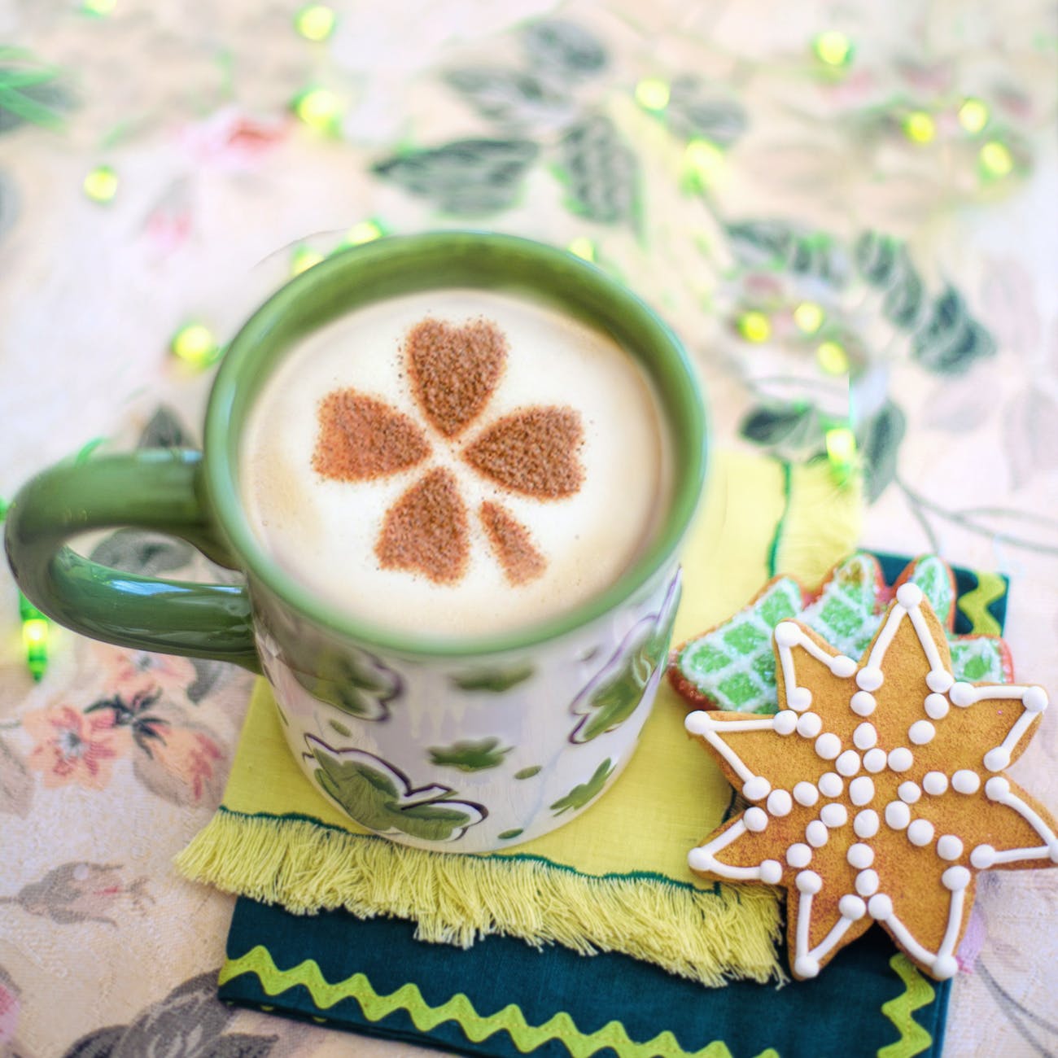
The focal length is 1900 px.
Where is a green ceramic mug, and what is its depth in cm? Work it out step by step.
Location: (350, 660)
Opposite edges: (49, 469), (657, 681)
Size in pixels = √((657 - 49)² + (681 - 469)²) = 644 px
Actual size ≈ 11.3 cm
Distance from the camera = focal length × actual size / size in pixels = 1900 × 11.3 / 644 = 33.3 cm
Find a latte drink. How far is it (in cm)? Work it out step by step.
Location: (455, 464)
Opposite edges: (239, 466), (667, 461)
Size in pixels = √((667 - 239)² + (466 - 461)²) = 428 px
Actual size ≈ 7.5 cm
Distance from the camera = focal length × actual size / size in pixels = 1900 × 7.5 / 428 = 33.3 cm
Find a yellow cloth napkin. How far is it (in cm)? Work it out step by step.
Location: (600, 845)
Opposite edges: (288, 908), (854, 543)
Size in pixels = √((854 - 288)² + (908 - 543)²) = 673 px
Actual size ≈ 13.6 cm
Distance from the camera = focal length × actual size / size in pixels = 1900 × 13.6 / 673 = 38.4 cm
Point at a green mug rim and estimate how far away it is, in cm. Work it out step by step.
Location: (508, 276)
Opposite edges: (203, 450), (698, 382)
Size in pixels = √((698 - 203)² + (450 - 382)²) = 500 px
Actual size ≈ 8.7 cm
Distance from the camera = focal length × actual size / size in pixels = 1900 × 8.7 / 500 = 33.1 cm
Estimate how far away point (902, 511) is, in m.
0.440
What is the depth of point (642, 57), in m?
0.517
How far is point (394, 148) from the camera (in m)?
0.502
